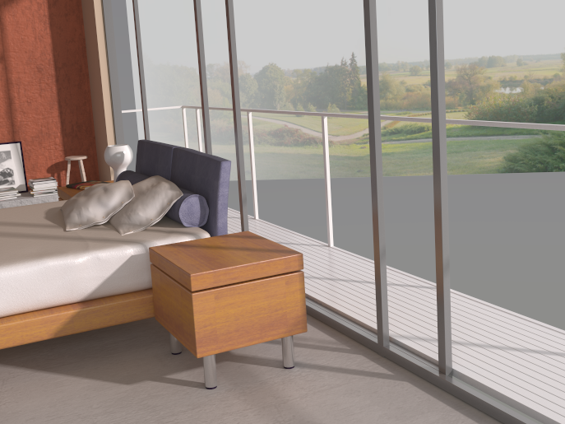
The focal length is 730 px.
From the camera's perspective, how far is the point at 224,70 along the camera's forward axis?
80.9ft

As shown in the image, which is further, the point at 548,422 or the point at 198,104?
the point at 198,104

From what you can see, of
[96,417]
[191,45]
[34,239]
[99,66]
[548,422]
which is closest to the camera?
[548,422]

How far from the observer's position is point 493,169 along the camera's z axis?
76.7 ft

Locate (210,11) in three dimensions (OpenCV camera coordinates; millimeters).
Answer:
(-2442, -6741, 24341)

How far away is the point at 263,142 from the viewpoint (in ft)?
81.5

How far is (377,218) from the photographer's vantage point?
3.48 metres

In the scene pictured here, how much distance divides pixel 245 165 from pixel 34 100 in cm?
1732

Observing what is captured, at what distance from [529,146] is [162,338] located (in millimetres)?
20929

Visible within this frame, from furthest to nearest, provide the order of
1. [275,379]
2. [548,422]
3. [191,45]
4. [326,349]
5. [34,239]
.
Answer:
1. [191,45]
2. [34,239]
3. [326,349]
4. [275,379]
5. [548,422]

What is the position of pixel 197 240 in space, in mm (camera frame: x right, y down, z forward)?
(-444, 150, 3819)

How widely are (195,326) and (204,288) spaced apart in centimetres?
17

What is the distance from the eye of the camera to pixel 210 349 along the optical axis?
10.8 ft

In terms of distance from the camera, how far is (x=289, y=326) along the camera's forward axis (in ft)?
11.3

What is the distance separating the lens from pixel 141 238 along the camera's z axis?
3929mm

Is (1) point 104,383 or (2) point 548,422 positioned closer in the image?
(2) point 548,422

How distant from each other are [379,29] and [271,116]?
15.0 ft

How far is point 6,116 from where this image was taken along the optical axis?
306 inches

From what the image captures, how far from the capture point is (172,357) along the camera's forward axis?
12.4ft

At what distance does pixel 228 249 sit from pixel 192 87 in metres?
22.1

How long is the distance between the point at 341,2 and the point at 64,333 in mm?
21242

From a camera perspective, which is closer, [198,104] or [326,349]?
[326,349]

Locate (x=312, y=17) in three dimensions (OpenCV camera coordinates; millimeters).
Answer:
(968, -6348, 23644)
